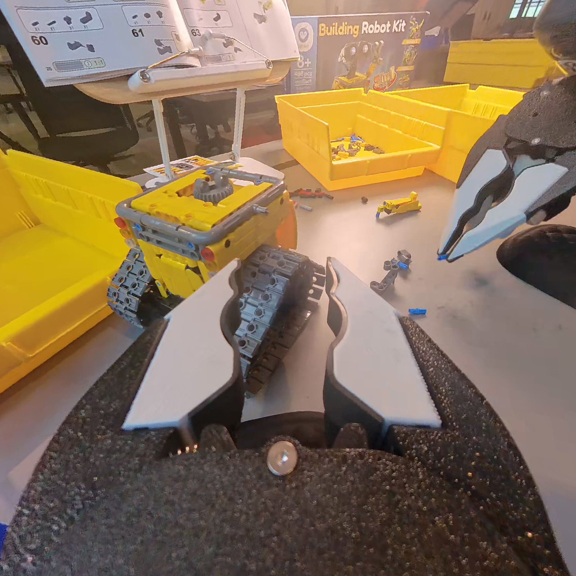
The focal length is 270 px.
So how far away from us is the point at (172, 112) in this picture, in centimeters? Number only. 174.4
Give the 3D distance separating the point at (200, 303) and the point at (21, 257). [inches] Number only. 15.1
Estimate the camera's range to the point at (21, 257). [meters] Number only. 0.336
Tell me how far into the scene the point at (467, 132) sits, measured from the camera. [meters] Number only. 0.406
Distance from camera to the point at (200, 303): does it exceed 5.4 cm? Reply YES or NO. YES.
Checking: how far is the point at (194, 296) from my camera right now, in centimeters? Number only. 10.5
